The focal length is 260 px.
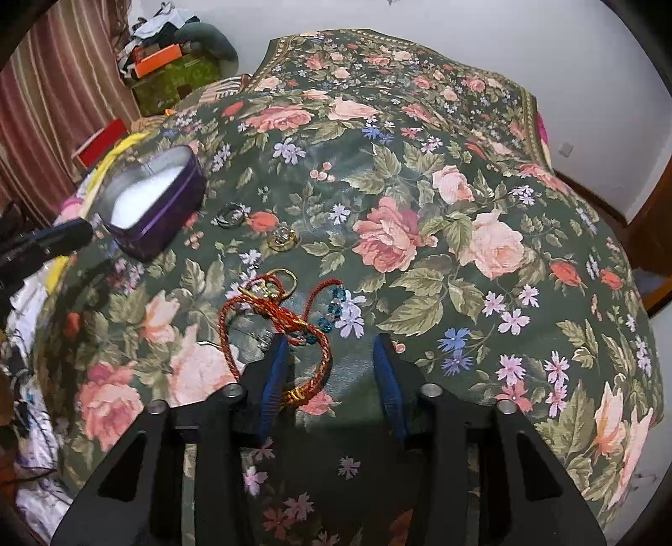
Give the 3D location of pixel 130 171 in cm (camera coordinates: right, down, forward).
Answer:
(-18.4, -9.9, 17.6)

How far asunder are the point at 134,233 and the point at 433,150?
231 millimetres

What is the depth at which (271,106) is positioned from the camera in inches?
8.80

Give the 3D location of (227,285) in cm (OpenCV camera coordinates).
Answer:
(-6.1, 0.5, 15.0)

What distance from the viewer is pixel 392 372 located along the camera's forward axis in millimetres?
89

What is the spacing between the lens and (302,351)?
0.131 metres

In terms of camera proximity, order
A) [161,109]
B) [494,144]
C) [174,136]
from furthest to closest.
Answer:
[161,109], [494,144], [174,136]

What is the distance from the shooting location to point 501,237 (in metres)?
0.127

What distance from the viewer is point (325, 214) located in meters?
0.177

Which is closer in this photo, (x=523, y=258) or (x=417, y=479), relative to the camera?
(x=417, y=479)

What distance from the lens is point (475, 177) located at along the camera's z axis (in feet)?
0.563

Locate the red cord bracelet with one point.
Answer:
[277, 319]

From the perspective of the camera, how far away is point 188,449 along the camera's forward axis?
9.3 cm

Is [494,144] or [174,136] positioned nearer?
[174,136]

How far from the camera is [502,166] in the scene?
0.190m

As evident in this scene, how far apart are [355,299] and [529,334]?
0.095 metres

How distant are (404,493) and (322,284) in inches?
4.64

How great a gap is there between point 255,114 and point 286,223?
0.449ft
